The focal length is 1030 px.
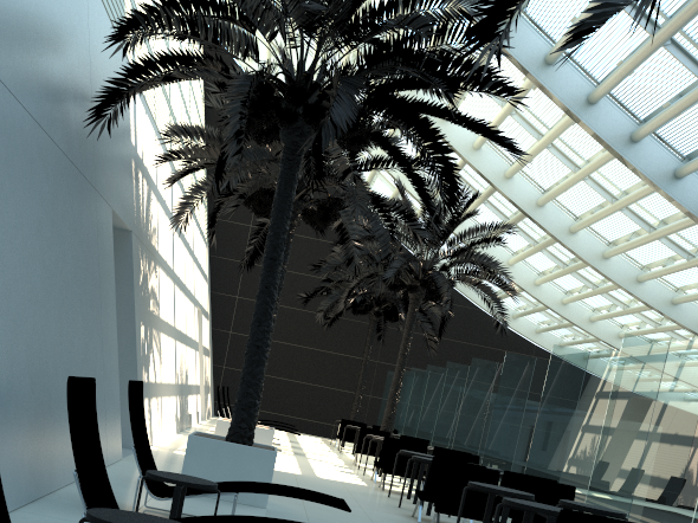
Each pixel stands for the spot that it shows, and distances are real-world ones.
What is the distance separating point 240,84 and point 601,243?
50.0 feet

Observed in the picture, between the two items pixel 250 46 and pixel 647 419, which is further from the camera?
pixel 250 46

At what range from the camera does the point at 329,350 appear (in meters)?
36.6

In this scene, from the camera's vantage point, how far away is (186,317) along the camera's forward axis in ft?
83.2

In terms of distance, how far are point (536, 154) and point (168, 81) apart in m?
11.1

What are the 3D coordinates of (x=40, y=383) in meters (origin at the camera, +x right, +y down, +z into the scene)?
(-2.68, 1.03, 8.87)

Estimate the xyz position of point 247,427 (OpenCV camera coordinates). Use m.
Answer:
(-1.14, 1.86, 11.69)

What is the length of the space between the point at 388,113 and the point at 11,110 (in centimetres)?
470

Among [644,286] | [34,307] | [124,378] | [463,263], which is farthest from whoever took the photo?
[463,263]

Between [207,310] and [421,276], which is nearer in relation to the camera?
[421,276]

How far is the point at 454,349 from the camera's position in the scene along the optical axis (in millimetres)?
36874

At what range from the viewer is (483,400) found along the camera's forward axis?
65.4 ft

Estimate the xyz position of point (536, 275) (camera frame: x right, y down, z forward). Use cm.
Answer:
(533, 45, 3063)

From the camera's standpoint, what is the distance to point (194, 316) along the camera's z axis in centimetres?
2823

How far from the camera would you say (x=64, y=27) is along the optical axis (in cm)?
1121

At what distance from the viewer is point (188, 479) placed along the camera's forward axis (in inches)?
300

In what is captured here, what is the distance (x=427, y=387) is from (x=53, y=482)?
676 inches

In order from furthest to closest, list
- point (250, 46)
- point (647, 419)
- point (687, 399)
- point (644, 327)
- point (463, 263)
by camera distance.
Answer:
point (644, 327) > point (463, 263) > point (250, 46) > point (647, 419) > point (687, 399)

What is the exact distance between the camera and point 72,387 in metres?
6.00

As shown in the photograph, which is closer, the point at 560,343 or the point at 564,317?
the point at 564,317

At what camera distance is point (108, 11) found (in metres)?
14.5

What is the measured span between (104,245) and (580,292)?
18727 mm

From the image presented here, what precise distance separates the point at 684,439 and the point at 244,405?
472 cm
